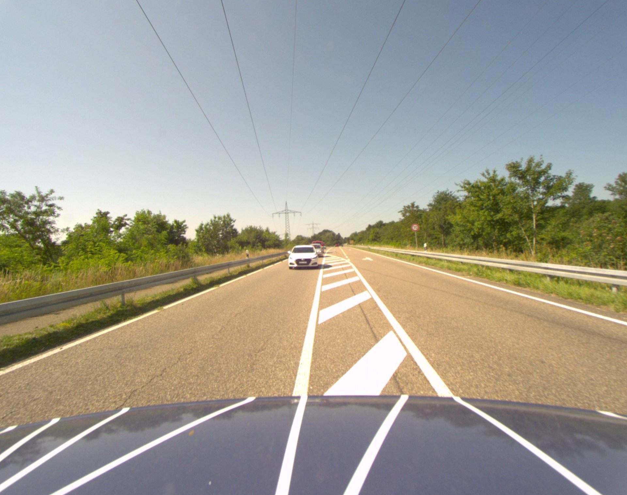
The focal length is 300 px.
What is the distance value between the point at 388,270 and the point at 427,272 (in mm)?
2304

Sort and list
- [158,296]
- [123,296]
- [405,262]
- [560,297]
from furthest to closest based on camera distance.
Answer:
[405,262] > [158,296] > [560,297] > [123,296]

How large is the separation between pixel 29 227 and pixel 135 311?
675 inches

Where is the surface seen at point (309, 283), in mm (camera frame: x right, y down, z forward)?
(-170, 1470, 11969)

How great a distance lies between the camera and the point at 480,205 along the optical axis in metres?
21.5

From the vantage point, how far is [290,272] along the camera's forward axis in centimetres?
1727

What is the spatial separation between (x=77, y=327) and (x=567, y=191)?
2202 centimetres

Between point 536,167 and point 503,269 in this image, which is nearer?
point 503,269

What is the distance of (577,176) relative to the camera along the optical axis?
16895 millimetres

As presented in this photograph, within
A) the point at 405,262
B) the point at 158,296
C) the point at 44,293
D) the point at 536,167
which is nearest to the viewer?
the point at 44,293

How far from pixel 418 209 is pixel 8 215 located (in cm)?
5453

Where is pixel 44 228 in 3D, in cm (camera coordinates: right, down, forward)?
(-1606, -112, 1723)

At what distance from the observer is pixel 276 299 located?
894 centimetres

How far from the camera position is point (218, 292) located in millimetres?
10611

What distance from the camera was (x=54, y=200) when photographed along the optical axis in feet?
63.0

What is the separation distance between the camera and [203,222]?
47.2 m

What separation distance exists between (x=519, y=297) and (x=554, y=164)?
1424 centimetres

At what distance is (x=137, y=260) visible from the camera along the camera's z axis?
15.6 meters

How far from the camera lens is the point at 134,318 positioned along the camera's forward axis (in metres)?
6.76

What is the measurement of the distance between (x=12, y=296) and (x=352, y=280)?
1108cm

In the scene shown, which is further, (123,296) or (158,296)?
(158,296)

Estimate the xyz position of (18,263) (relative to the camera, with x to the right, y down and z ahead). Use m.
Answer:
(-10.84, 0.61, 10.55)
